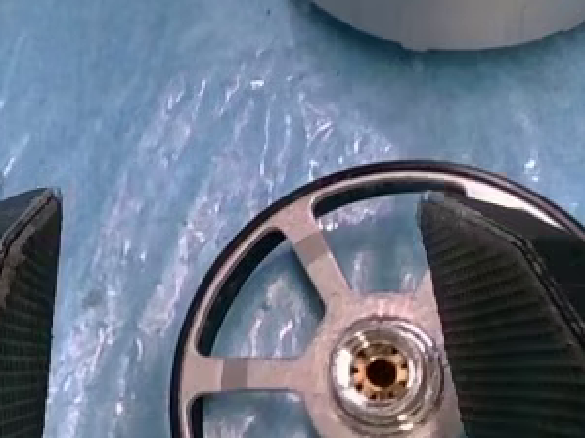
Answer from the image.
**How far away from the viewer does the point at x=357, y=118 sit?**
19 cm.

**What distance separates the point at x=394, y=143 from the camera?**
Maybe 19 cm.

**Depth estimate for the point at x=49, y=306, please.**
The point at x=49, y=306 sits about 9 cm away.

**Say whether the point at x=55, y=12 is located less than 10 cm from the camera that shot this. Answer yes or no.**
No

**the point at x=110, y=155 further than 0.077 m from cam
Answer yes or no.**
Yes

